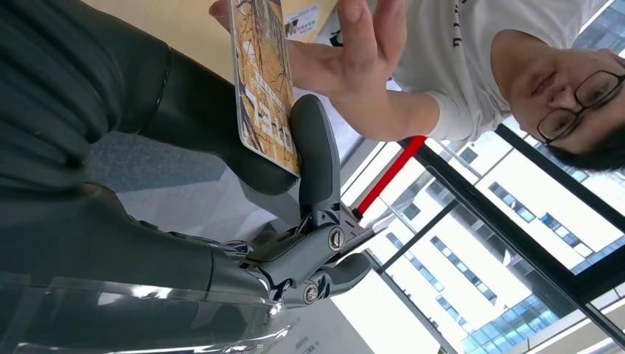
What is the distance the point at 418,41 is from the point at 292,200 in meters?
0.779

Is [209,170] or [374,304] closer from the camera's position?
[209,170]

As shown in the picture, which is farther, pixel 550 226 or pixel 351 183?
pixel 351 183

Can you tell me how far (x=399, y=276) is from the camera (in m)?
3.879

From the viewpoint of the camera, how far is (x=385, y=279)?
3884 millimetres

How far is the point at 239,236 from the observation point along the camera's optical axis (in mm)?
3133

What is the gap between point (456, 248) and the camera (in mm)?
3535

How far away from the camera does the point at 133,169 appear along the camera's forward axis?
1570 millimetres

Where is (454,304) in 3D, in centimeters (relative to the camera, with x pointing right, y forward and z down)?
(161.2, 357.2, 139.7)

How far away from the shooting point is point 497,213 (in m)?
3.093

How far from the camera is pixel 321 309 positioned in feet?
10.260

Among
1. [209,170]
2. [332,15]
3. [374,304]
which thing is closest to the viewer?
[332,15]

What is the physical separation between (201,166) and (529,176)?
304.7 centimetres

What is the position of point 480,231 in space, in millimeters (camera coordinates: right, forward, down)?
(1824, 3410, 543)

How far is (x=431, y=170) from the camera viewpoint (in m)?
3.502

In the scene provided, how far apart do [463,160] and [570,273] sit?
4.623 ft

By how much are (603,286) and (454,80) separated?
3095 mm
